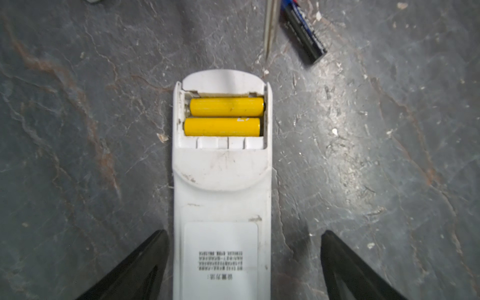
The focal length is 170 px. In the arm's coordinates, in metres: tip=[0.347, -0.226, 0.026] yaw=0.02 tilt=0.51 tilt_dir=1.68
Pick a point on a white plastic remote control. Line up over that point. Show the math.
White plastic remote control: pixel (222, 197)
Spot straight below the gripper: (241, 242)
Error right in the image ≈ -0.011 m
Error up in the image ≈ 0.024 m
Image right, in the arm's axes = (cos(yaw), sin(yaw)) = (cos(0.02), sin(0.02)) = (1.000, 0.020)
Image up, in the arm's axes = (-sin(yaw), cos(yaw)) = (-0.020, 1.000)
Move = error right × image right + error up × image up = -0.011 × (1.000, 0.020) + 0.024 × (-0.020, 1.000) = (-0.011, 0.024) m
Goal = tip + move = (0.347, -0.226) + (-0.011, 0.024) = (0.336, -0.202) m
Distance to move = √((-0.011)² + 0.024²) = 0.026 m
Lined up already (within 0.02 m)? 0.026 ≥ 0.02, so no
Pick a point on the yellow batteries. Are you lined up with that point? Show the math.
Yellow batteries: pixel (225, 107)
Spot straight below the gripper: (241, 242)
Error right in the image ≈ -0.009 m
Error up in the image ≈ 0.071 m
Image right, in the arm's axes = (cos(yaw), sin(yaw)) = (cos(0.02), sin(0.02)) = (1.000, 0.020)
Image up, in the arm's axes = (-sin(yaw), cos(yaw)) = (-0.020, 1.000)
Move = error right × image right + error up × image up = -0.009 × (1.000, 0.020) + 0.071 × (-0.020, 1.000) = (-0.010, 0.071) m
Goal = tip + move = (0.347, -0.226) + (-0.010, 0.071) = (0.337, -0.155) m
Distance to move = √((-0.010)² + 0.071²) = 0.072 m
Lined up (within 0.02 m)? 0.072 ≥ 0.02, so no
